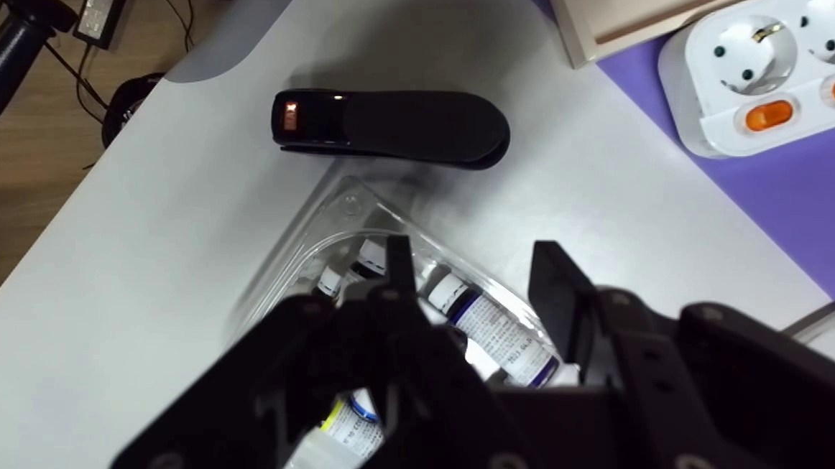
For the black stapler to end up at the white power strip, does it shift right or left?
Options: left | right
right
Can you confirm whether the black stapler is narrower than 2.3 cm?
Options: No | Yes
No
